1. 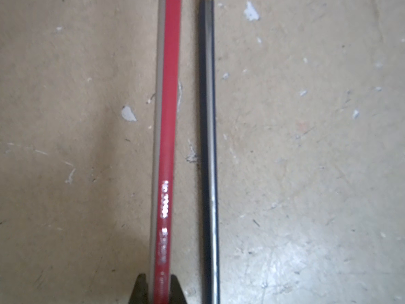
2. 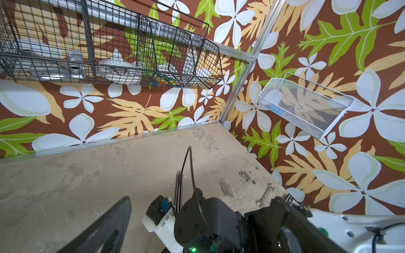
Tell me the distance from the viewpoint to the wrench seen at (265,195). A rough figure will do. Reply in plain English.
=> The camera is 58 cm from the wrench seen at (265,195).
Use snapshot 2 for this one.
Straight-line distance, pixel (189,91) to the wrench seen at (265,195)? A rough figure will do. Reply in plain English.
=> It comes to 53 cm.
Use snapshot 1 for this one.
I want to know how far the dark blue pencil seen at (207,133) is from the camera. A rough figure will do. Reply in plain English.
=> About 11 cm from the camera.
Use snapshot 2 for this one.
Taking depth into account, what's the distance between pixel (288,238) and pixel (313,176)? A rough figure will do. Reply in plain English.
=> approx 71 cm
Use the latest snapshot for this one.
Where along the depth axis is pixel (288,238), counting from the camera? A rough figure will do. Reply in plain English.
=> Roughly 8 cm from the viewpoint.
